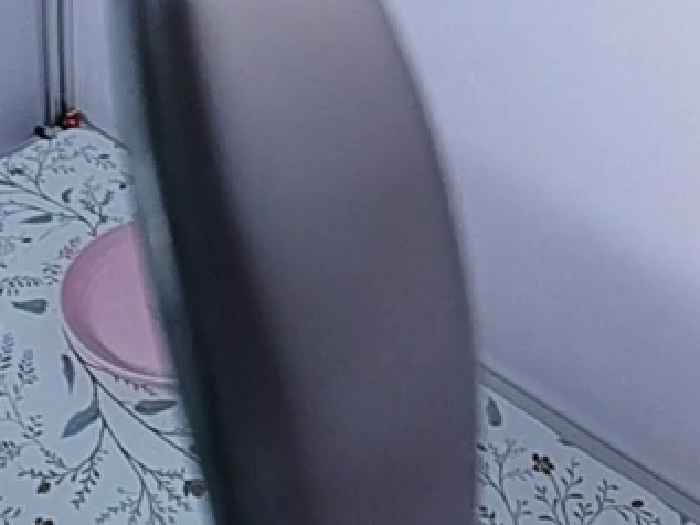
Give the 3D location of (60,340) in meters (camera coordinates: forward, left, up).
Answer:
(0.556, 0.226, -0.058)

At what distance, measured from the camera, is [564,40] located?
46.0cm

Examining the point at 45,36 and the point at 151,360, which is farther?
the point at 45,36

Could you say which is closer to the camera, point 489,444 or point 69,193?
point 489,444

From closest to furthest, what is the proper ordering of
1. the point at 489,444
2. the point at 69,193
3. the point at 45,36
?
the point at 489,444 → the point at 69,193 → the point at 45,36

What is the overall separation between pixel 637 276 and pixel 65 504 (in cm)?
41.5

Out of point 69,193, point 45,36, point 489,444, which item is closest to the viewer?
point 489,444

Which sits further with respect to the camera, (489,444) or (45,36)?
(45,36)

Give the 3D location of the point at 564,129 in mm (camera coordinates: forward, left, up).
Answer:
(487, -142, 91)

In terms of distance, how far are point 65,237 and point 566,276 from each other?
432mm

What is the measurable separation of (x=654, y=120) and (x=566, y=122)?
62mm

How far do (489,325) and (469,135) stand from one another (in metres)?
0.16

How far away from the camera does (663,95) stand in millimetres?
434

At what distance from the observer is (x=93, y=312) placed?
1.890 feet

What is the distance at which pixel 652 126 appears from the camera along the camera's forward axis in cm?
44.7

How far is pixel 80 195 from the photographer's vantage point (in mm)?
701

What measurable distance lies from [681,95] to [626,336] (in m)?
0.18

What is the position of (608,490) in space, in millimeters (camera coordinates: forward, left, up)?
(521, -193, -169)

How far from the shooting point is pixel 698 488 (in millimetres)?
530

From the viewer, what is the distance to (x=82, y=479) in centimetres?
46.3

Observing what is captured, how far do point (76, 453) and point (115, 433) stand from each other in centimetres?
3.2

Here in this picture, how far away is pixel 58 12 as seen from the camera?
763 millimetres

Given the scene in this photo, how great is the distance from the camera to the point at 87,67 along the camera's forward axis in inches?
31.09
